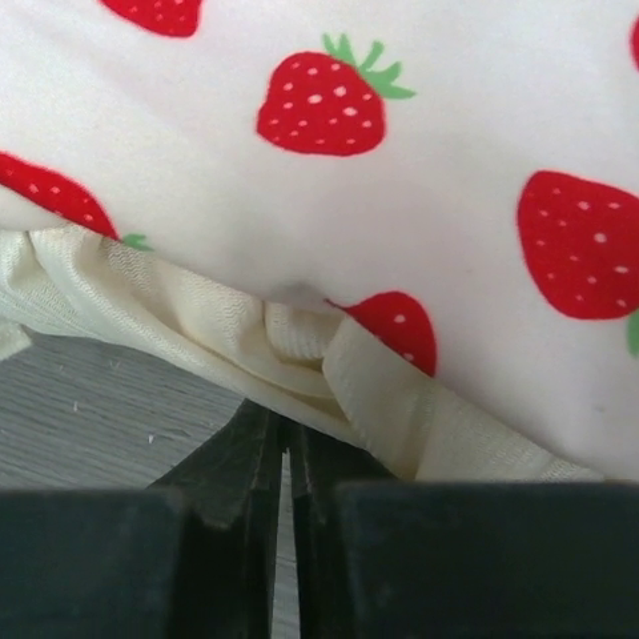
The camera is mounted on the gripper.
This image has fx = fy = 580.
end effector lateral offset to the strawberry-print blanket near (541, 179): 0.031 m to the right
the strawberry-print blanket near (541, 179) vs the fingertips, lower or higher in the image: higher
